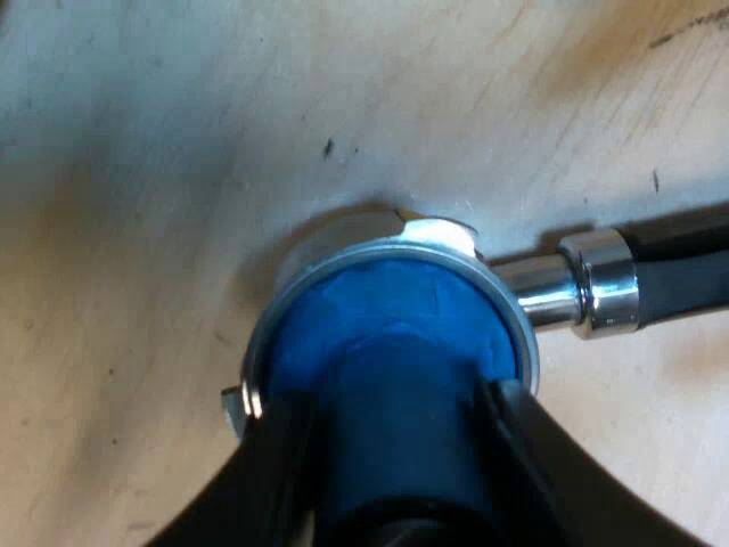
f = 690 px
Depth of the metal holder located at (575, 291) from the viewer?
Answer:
15.5 centimetres
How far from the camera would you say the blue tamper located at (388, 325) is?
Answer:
11.8 centimetres
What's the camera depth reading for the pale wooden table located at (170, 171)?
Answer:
16.0 centimetres
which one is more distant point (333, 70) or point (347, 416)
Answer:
Point (333, 70)
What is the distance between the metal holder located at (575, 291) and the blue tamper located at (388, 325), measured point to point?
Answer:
5.7 centimetres
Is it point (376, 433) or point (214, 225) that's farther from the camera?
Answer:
Point (214, 225)
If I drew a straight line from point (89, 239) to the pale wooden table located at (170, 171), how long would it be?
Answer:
2.4 centimetres
